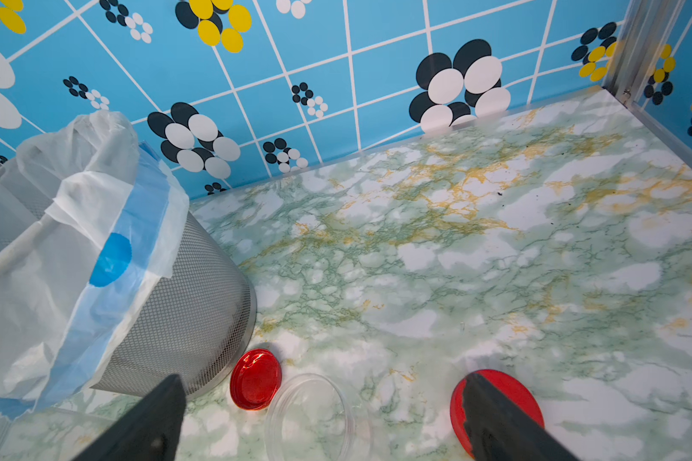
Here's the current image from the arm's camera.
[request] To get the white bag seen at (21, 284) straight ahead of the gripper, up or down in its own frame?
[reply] down
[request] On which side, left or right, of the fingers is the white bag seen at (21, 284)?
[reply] left
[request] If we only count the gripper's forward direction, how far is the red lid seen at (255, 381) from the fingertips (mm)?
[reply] 174
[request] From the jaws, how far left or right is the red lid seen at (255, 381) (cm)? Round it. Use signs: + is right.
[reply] -8
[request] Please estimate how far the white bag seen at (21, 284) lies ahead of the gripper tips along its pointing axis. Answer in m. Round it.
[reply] 0.08
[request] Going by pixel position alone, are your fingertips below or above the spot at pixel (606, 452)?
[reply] above
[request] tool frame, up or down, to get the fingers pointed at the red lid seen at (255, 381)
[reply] down
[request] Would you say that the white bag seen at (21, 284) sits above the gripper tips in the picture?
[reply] yes
